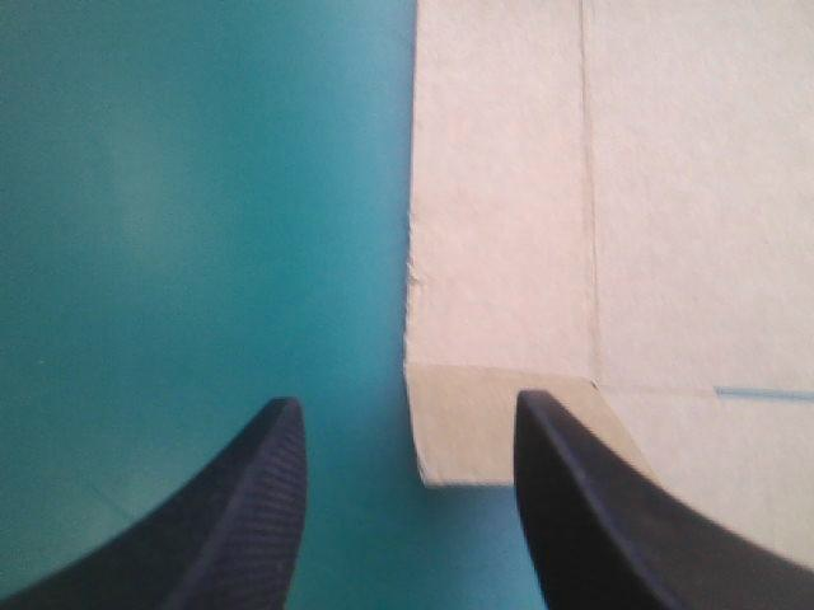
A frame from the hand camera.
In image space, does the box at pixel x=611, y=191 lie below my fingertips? no
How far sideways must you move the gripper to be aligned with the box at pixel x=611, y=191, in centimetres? right 11.4 centimetres
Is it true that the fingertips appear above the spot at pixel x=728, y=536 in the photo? yes
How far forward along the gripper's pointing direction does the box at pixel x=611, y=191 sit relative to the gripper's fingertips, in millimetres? 235 millimetres
